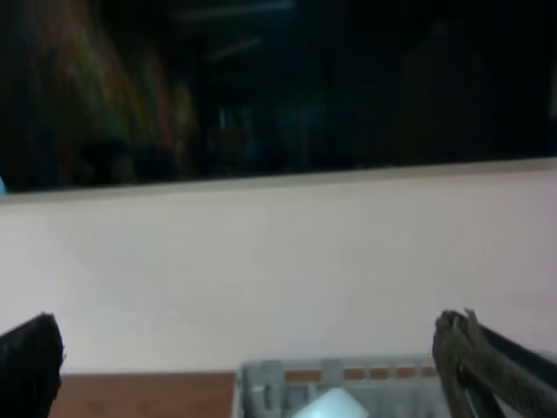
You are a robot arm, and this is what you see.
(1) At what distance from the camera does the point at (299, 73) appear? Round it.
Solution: 68 centimetres
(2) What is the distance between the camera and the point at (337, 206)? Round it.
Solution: 71 centimetres
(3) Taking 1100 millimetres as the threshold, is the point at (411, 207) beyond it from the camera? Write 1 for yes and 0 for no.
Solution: 0
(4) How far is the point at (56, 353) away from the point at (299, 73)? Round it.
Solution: 66 centimetres
